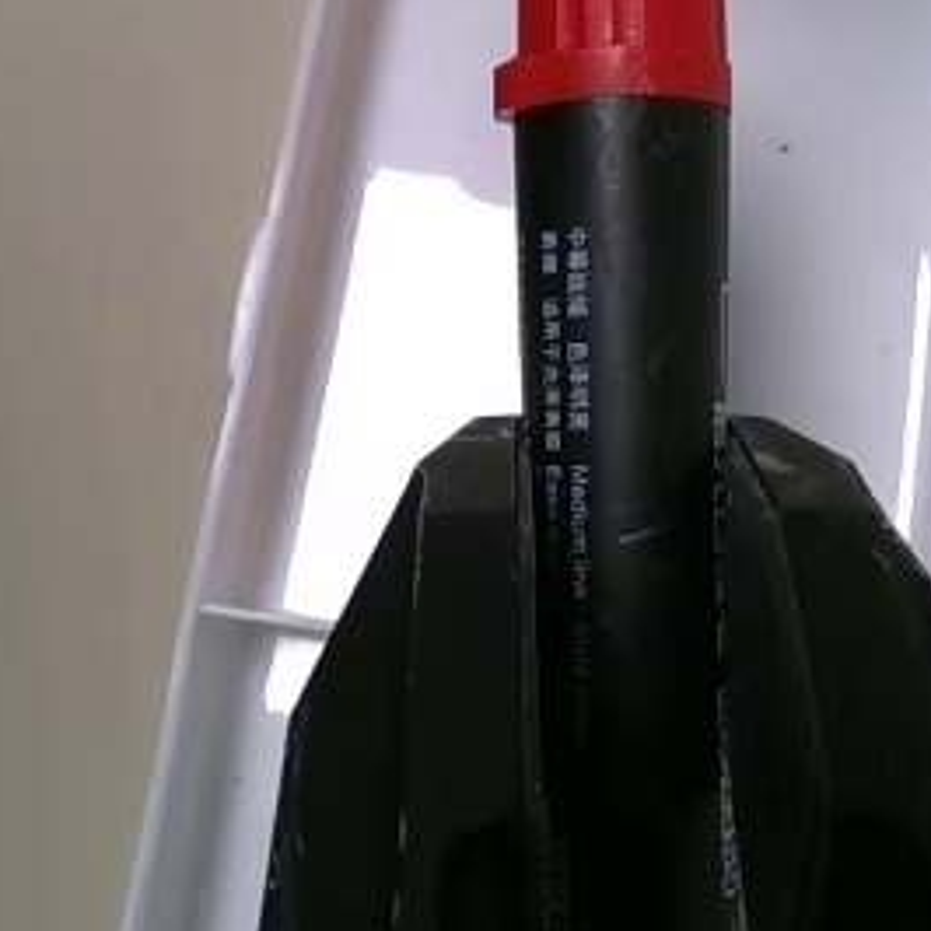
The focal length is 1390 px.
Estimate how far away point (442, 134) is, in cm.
17.4
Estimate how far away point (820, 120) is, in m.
0.170
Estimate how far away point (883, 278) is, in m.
0.165
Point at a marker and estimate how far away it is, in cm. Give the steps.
Position in the image: (621, 68)
Edges: (527, 406), (720, 405)
Span in pixels = sqrt((720 - 527)^2 + (406 - 405)^2) = 193 px
Physical span ≈ 1.5 cm
Distance = focal length * physical span / span in pixels = 1390 * 1.5 / 193 = 10.8 cm
